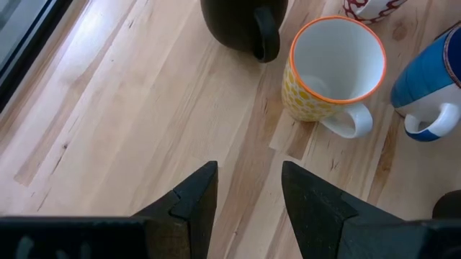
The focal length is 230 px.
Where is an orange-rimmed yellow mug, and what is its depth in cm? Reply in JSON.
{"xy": [333, 68], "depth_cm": 27.1}
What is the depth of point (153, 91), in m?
0.320
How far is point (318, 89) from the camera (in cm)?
30.8
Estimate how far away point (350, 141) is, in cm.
29.4
